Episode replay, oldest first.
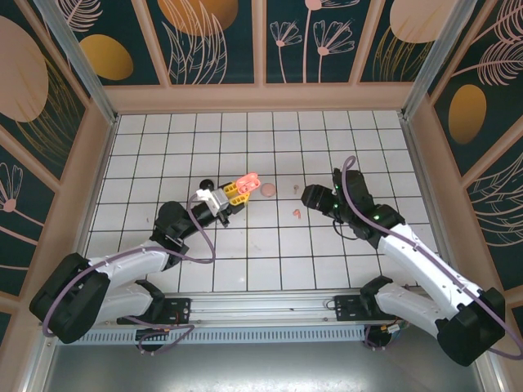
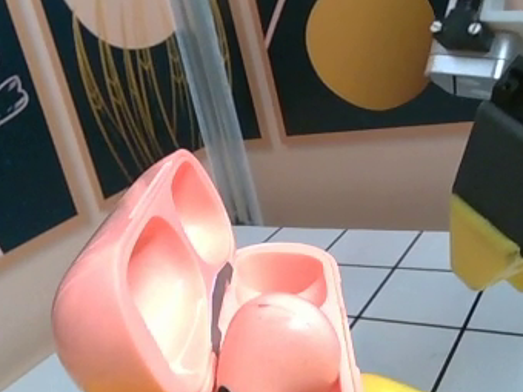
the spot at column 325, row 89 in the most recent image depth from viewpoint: 32 inches.
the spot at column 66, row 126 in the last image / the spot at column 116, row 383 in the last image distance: 27 inches.
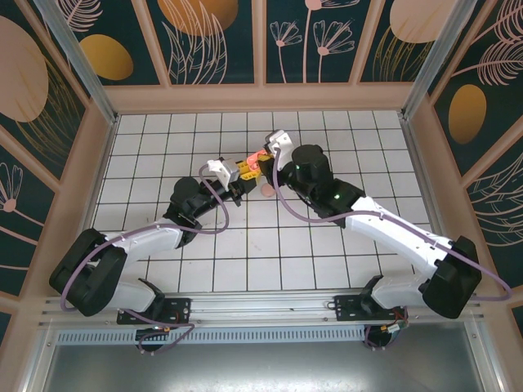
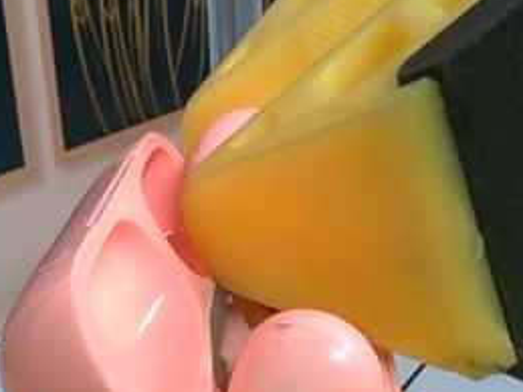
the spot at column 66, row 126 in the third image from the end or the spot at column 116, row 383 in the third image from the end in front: The spot at column 116, row 383 in the third image from the end.
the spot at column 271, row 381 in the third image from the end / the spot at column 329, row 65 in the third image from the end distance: 30 inches.
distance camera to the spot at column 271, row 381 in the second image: 3 inches.
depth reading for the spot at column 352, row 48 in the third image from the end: 30 inches.
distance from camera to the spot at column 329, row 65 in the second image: 31 inches.
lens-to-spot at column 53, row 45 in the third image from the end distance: 27 inches.
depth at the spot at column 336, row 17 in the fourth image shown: 4 inches.
